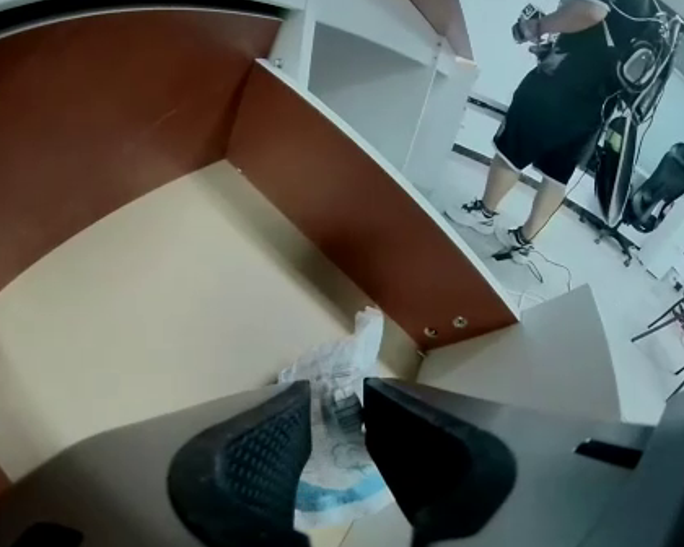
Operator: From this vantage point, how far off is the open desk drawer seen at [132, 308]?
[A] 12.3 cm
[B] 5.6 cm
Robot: [A] 12.3 cm
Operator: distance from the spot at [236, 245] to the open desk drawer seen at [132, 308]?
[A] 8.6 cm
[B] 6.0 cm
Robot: [A] 8.6 cm
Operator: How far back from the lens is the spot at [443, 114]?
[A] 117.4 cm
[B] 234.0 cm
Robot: [A] 117.4 cm
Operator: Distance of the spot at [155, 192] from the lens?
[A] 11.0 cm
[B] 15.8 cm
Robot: [B] 15.8 cm
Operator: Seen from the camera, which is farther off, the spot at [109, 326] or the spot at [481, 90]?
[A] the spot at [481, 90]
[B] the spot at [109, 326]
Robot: [A] the spot at [481, 90]
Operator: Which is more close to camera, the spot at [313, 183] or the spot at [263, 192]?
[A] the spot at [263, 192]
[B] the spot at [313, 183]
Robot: [B] the spot at [313, 183]
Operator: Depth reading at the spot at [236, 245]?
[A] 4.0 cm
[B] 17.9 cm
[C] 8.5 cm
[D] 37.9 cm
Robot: [B] 17.9 cm
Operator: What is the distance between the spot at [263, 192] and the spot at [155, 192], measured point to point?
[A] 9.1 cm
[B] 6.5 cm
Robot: [A] 9.1 cm
